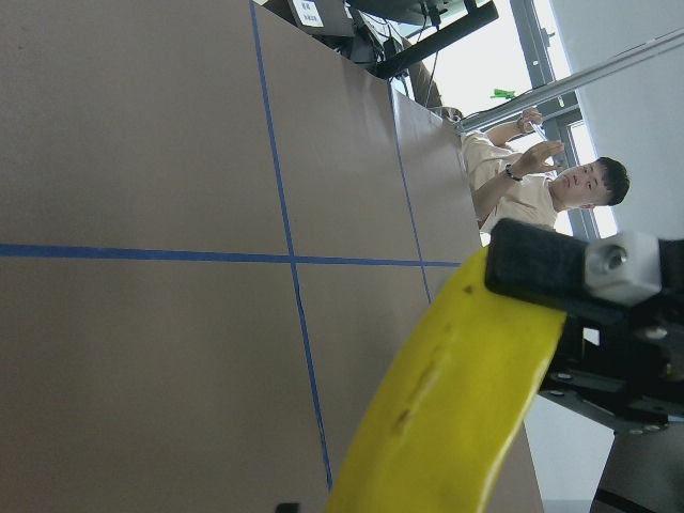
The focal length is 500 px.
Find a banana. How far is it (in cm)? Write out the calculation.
Location: (456, 390)
Edge pixels: (388, 372), (517, 430)
Span in the image = √((517 − 388)² + (430 − 372)²) = 141 px
True span ≈ 3.7 cm
Distance from the camera = focal length × true span / span in the image = 500 × 3.7 / 141 = 13.1 cm
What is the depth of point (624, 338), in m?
0.167
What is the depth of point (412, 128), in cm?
111.3
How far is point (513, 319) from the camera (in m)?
0.138
